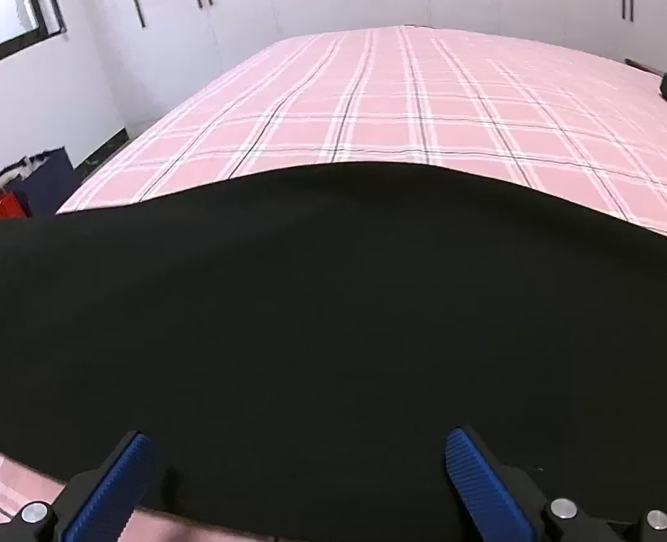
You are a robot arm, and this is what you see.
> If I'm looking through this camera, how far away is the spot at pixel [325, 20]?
Approx. 177 cm
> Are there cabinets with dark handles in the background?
Yes, along the back.
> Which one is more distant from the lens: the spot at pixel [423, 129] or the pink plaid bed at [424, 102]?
The pink plaid bed at [424, 102]
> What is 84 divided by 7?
84 divided by 7 is 12.
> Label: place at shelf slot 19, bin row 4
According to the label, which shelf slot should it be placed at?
It should go at shelf slot 19.
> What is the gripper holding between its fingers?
Nothing that can be seen.
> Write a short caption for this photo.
A gripper's two blue-padded fingers hover near a large black surface, with checked fabric and pale cabinets beyond.
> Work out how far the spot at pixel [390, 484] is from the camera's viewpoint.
Approx. 12 cm
